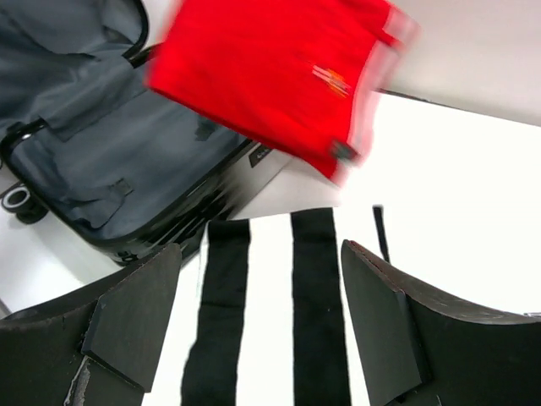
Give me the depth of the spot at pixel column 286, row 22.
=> 13.3 in
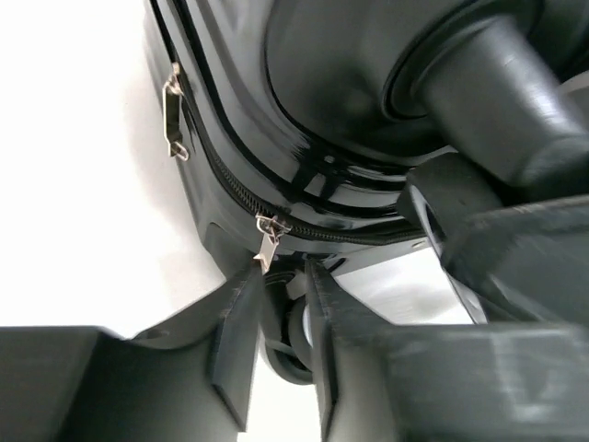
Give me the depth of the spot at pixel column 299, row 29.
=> 3.7 in
